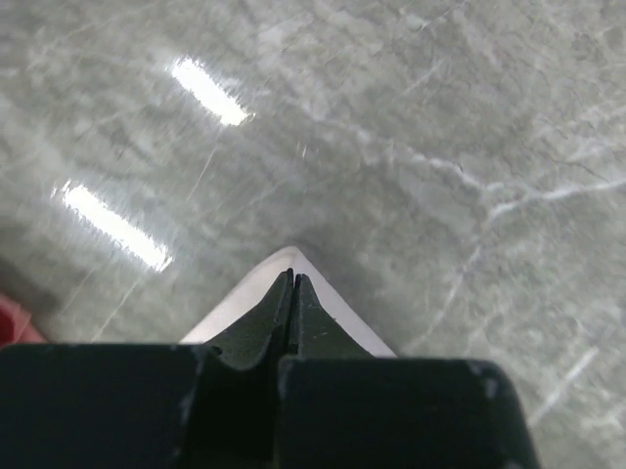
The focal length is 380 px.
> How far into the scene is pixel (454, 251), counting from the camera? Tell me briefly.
Somewhere near 9.5 inches.
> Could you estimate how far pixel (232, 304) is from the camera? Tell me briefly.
About 8.9 inches from the camera.
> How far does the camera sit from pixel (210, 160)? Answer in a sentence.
I'd estimate 8.1 inches.
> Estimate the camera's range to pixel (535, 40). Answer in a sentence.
Its depth is about 8.6 inches.
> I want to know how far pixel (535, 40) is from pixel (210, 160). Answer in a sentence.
That's roughly 7.8 inches.
